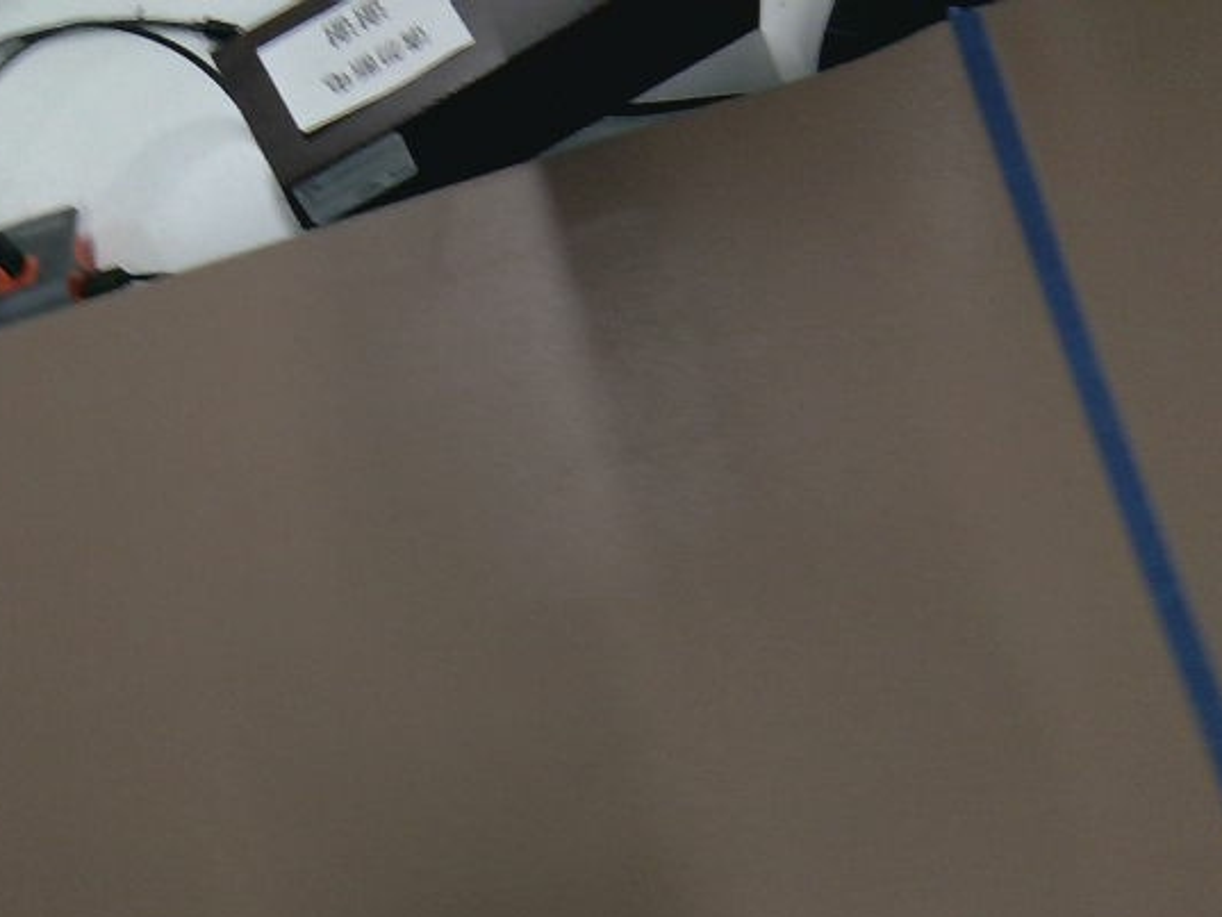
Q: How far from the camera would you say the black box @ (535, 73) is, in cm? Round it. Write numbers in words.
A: forty-two centimetres
